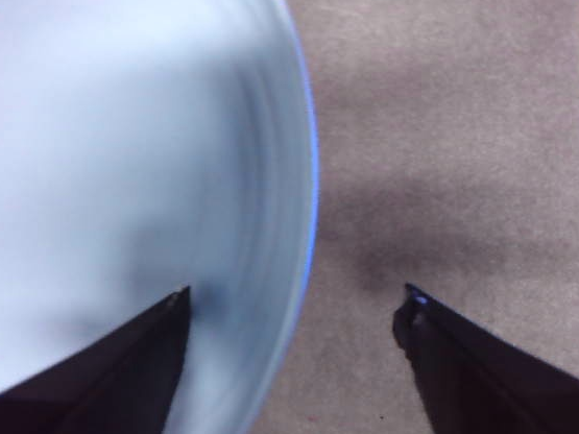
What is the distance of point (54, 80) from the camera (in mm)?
178

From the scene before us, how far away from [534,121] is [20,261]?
21.7 centimetres

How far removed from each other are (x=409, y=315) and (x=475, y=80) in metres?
0.143

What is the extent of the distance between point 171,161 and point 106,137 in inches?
1.03

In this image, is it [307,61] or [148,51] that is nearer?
[148,51]

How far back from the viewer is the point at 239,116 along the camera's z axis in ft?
0.561

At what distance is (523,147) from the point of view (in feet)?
0.693

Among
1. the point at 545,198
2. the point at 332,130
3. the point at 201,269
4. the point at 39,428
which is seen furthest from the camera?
the point at 332,130

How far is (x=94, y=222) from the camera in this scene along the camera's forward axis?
17.4cm

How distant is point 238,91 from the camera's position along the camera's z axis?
171 mm

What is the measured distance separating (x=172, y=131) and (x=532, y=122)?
0.510ft

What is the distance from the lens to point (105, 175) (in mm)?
175

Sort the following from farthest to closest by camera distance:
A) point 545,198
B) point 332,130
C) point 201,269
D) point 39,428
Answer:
point 332,130 → point 545,198 → point 201,269 → point 39,428

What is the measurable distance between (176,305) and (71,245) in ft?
0.250

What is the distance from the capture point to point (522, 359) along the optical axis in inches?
3.54

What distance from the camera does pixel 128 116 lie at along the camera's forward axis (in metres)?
0.174

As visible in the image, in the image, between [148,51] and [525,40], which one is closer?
[148,51]

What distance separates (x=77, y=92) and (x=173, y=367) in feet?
0.373

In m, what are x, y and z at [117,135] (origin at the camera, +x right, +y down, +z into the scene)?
(-0.063, -0.030, 0.175)

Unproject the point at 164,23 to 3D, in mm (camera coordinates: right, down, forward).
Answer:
(-45, -70, 172)

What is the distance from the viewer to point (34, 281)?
0.172 metres

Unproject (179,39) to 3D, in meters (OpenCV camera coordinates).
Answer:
(-0.040, -0.065, 0.172)
